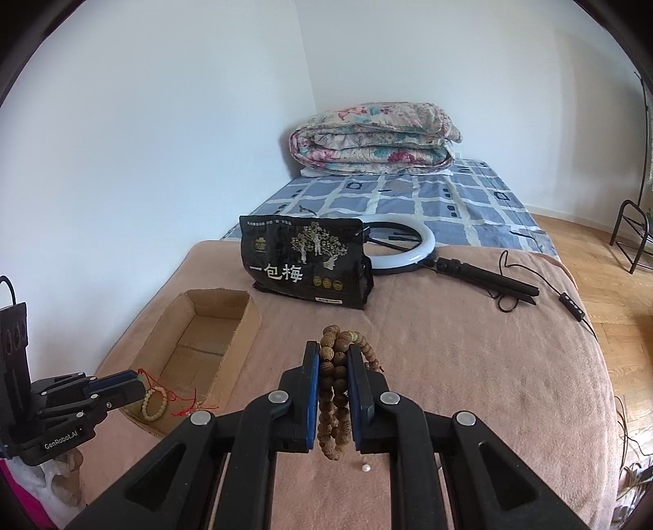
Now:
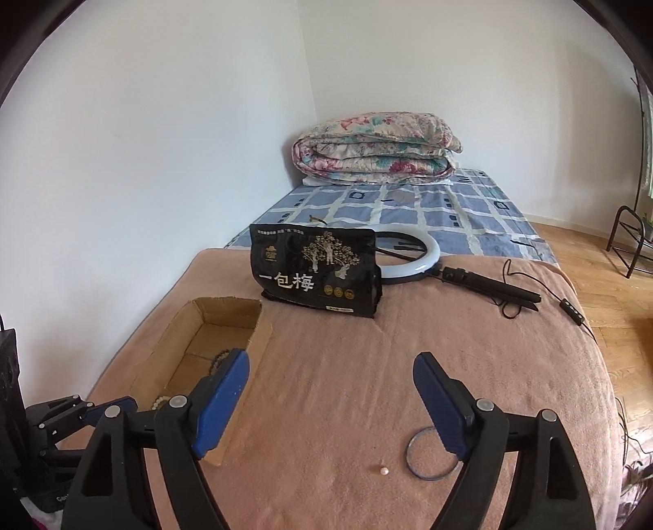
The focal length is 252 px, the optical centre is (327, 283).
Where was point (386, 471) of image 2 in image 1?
[368, 468]
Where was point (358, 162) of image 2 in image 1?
[356, 152]
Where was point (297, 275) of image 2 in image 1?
[286, 266]
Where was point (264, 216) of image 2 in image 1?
[261, 208]
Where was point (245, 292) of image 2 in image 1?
[237, 283]
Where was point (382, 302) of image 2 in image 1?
[373, 293]
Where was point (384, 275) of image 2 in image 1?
[375, 266]
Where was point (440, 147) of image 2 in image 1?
[439, 137]
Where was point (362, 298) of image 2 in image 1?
[351, 289]
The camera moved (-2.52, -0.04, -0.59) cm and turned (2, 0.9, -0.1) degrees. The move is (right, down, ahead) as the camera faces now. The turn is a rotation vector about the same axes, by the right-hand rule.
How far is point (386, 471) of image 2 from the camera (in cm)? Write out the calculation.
Same point in image 1: (368, 468)
Lens distortion: too large to triangulate
Estimated depth ≈ 21.7 cm
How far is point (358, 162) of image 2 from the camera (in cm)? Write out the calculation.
Same point in image 1: (356, 152)
Lens distortion: too large to triangulate
Estimated depth ≈ 100.9 cm
